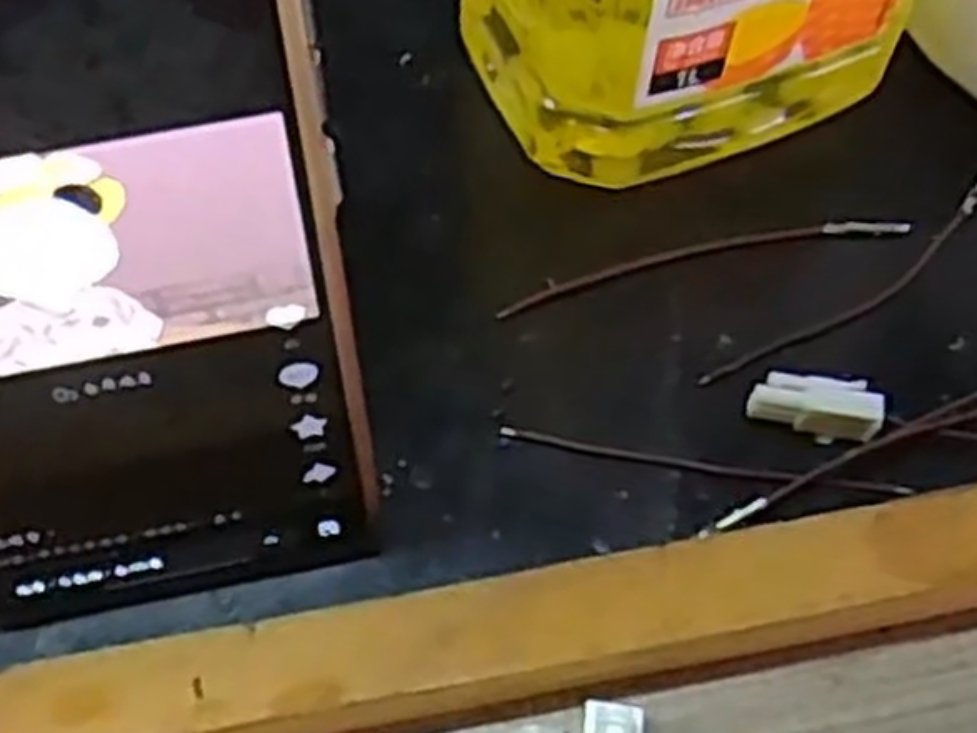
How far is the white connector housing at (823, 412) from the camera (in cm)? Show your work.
Edges: (745, 402), (885, 416)
Physical span ≈ 2.9 cm
Span in pixels = √((885 - 745)² + (416 - 402)²) = 141 px
Focal length ≈ 1290 px
Distance from the camera = focal length × physical span / span in pixels = 1290 × 2.9 / 141 = 26.5 cm
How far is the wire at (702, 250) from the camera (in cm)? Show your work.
Edges: (501, 310), (911, 224)
Physical span ≈ 9.4 cm
Span in pixels = √((911 - 501)² + (310 - 224)²) = 419 px
Distance from the camera = focal length × physical span / span in pixels = 1290 × 9.4 / 419 = 28.9 cm
